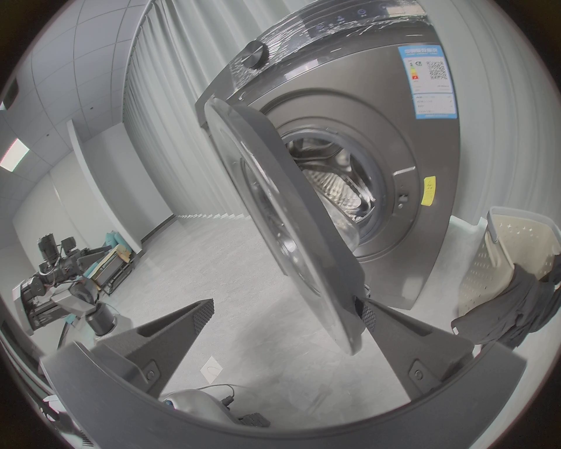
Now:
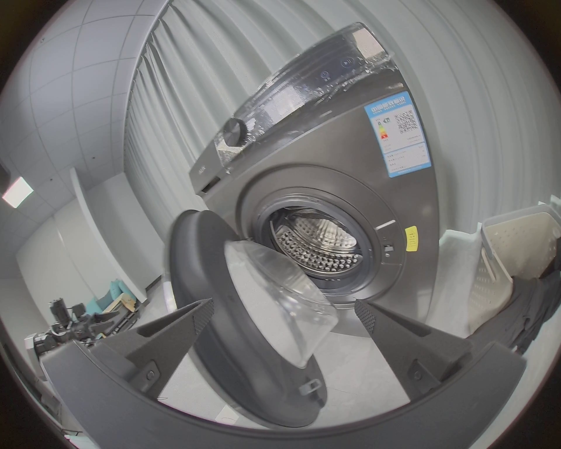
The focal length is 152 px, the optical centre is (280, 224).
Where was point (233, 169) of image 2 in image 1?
[248, 94]
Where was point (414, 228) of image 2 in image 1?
[433, 178]
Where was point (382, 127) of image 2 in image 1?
[414, 69]
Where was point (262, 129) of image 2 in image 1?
[287, 51]
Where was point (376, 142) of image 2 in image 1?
[406, 81]
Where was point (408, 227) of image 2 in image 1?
[428, 176]
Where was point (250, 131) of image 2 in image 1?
[272, 54]
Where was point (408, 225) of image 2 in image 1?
[428, 174]
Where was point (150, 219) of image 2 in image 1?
[148, 170]
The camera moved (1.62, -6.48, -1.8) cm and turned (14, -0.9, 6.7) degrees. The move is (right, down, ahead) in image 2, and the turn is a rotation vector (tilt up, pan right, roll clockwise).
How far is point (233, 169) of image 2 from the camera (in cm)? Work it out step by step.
Match in image 1: (248, 94)
Lens distortion: too large to triangulate
Depth by eye ≈ 33.8 cm
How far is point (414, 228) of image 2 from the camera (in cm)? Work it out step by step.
Match in image 1: (433, 178)
Lens distortion: too large to triangulate
Depth by eye ≈ 20.9 cm
